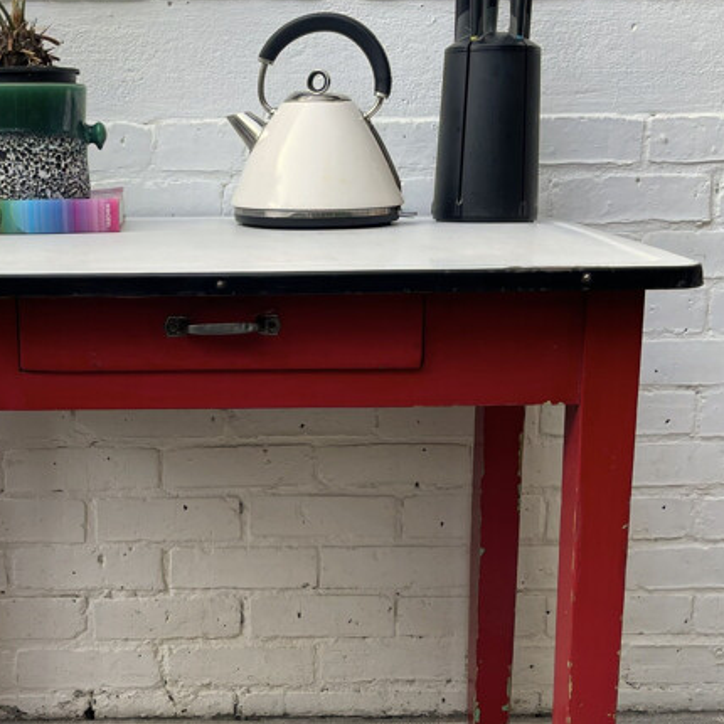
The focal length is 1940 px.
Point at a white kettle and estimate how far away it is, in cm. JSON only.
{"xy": [317, 145], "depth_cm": 213.3}
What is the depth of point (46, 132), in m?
2.190
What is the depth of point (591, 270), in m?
1.843
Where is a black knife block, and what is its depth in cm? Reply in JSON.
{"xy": [489, 130], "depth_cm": 221.0}
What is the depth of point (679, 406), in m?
2.461
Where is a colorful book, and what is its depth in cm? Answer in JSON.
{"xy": [10, 214], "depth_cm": 215.5}
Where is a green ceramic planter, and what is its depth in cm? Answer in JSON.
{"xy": [21, 133], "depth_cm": 218.3}
